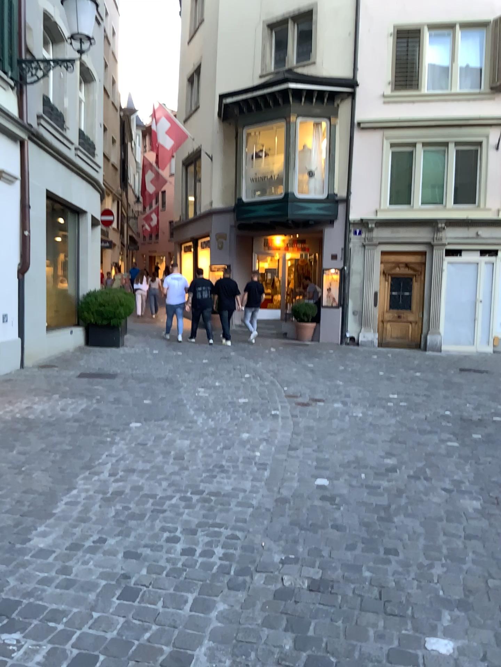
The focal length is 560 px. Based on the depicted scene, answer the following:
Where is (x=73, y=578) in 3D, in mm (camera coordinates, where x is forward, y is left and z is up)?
(2369, 748, -1072)

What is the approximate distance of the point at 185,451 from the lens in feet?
13.7

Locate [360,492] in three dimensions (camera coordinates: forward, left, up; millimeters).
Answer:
(3426, -679, -1021)

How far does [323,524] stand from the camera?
2.97 m

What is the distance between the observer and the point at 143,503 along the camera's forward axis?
3172mm

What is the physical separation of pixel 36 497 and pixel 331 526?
1.67m

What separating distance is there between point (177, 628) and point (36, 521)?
3.85ft

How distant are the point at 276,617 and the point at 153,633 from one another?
18.4 inches

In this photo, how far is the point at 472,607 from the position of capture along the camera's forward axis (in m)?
2.22

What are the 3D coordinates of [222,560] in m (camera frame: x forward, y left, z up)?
(2.57, 0.13, -1.08)

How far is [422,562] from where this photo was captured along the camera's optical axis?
257 cm

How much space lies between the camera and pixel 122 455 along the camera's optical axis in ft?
13.0

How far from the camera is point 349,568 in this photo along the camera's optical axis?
251 centimetres

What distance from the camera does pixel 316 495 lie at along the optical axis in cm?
338

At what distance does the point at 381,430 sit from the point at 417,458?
0.82 m

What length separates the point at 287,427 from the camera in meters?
4.98
